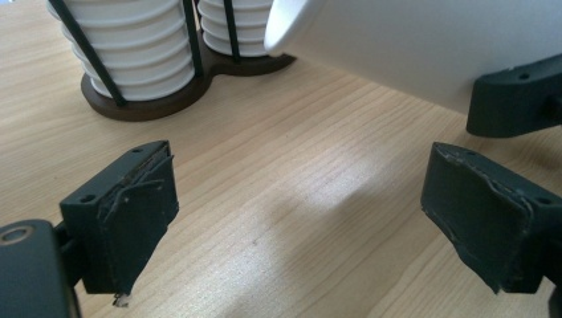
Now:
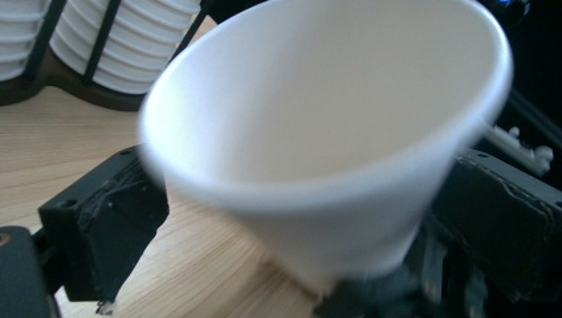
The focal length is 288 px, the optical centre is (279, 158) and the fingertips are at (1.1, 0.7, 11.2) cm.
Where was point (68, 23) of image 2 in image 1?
[205, 16]
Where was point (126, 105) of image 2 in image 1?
[273, 65]
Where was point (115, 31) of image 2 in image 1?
[237, 0]
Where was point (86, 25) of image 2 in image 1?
[216, 9]
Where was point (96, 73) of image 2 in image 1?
[239, 48]
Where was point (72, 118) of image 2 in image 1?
[237, 94]
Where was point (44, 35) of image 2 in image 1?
[191, 34]
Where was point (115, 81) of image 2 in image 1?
[256, 47]
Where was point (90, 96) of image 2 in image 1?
[244, 70]
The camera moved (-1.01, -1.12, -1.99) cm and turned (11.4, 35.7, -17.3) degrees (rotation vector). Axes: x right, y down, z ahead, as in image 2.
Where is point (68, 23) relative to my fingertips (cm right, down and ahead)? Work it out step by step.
Same point in image 1: (205, 16)
Lens distortion: too large to triangulate
Estimated depth ≈ 21.4 cm
Right of the camera ≈ -15.9 cm
Down from the camera ≈ -10.2 cm
Offset = (right, down, depth) - fingertips = (-15.9, -10.2, 21.4) - (1.1, 0.7, 11.2) = (-17.0, -10.9, 10.2) cm
If I closed now, would that point be between the fingertips? no
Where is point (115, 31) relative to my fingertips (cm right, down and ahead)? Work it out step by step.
Same point in image 1: (237, 0)
Lens distortion: small
Corrected for the turn = (237, 0) rotated by (-11.4, -35.7, 17.3) degrees = (82, 1)
Parallax in x = 82 - 115 = -33 px
Pixels from centre = 82 - 279 = -197 px
Depth = (focal length × move right - pixels from centre × move ahead) / parallax = (288 × (-1.01) - (-197) × (-1.99)) / (-33) = (-290.88 - 392.03) / (-33) = -682.91 / (-33) = 20.7 cm
Right of the camera ≈ -11.9 cm
Down from the camera ≈ -9.3 cm
Offset = (right, down, depth) - fingertips = (-11.9, -9.3, 20.7) - (1.1, 0.7, 11.2) = (-13.0, -10.0, 9.5) cm
If I closed now, would that point be between the fingertips? no
